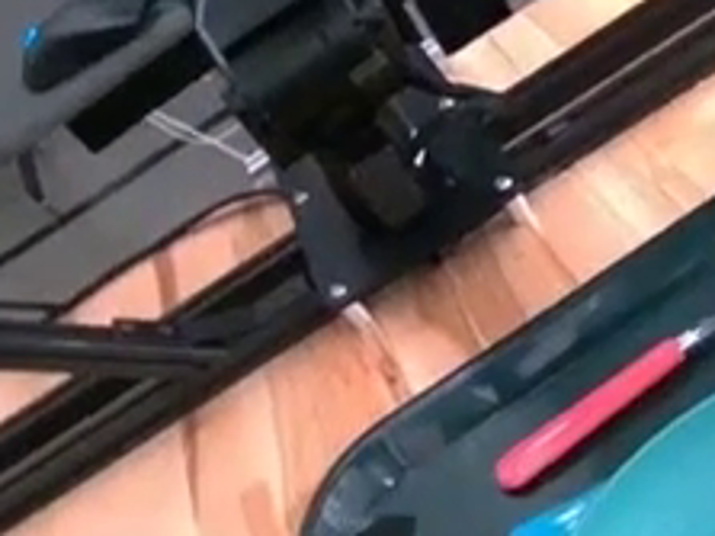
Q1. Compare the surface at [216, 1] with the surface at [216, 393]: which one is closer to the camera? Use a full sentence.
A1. For the surface at [216, 1] versus the surface at [216, 393], closer to the camera is the surface at [216, 1].

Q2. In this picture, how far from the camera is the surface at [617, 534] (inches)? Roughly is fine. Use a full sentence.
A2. The range from the camera to the surface at [617, 534] is 14in.

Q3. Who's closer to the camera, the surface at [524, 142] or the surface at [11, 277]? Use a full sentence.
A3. Of the surface at [524, 142] and the surface at [11, 277], nearest the camera position is the surface at [524, 142].

